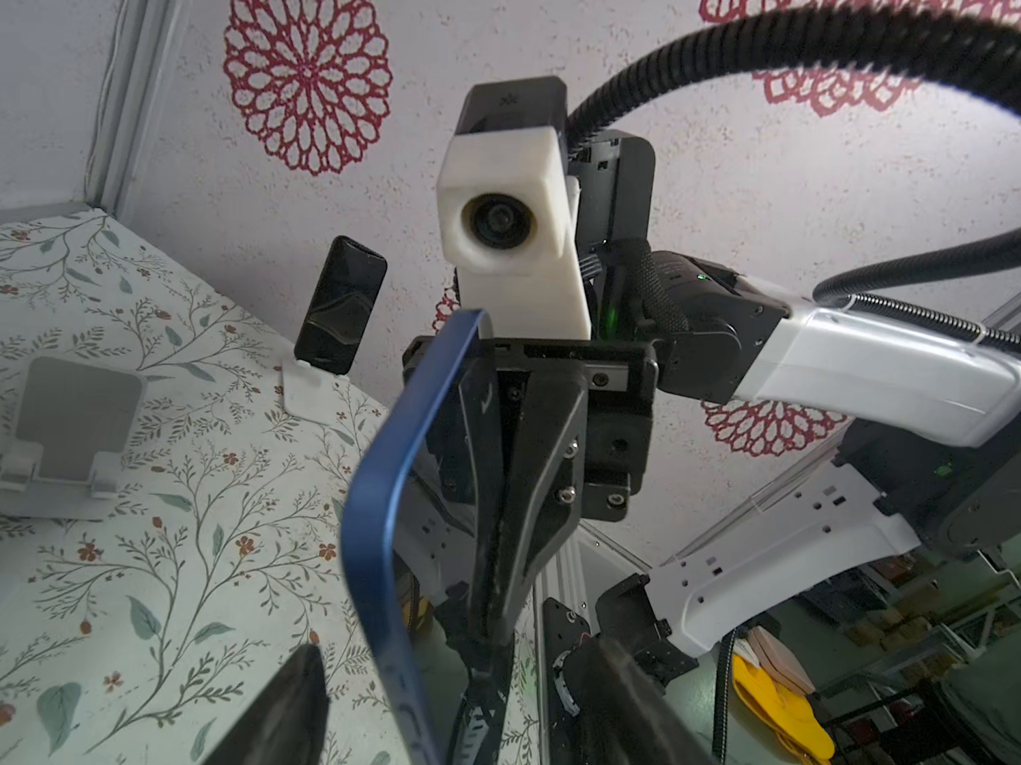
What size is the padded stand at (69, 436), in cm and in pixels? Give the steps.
Real span ≈ 10.9 cm
Opposite edges: (49, 517), (87, 364)
Span in the image = √((87 - 49)² + (517 - 364)²) = 158 px
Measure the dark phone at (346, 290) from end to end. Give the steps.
Real span ≈ 14.4 cm
Opposite edges: (319, 367), (363, 245)
Span in the image = √((363 - 319)² + (367 - 245)²) = 130 px
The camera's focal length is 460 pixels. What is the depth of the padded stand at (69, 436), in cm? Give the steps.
Depth = focal length × real span / span in the image = 460 × 10.9 / 158 = 31.7 cm
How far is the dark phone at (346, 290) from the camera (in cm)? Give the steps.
Depth = focal length × real span / span in the image = 460 × 14.4 / 130 = 51.0 cm
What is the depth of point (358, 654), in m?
0.387
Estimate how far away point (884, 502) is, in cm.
32.5
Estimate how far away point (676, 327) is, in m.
0.225
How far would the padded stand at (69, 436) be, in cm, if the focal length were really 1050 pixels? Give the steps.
Depth = focal length × real span / span in the image = 1050 × 10.9 / 158 = 72.4 cm
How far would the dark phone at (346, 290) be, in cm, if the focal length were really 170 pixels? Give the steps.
Depth = focal length × real span / span in the image = 170 × 14.4 / 130 = 18.8 cm
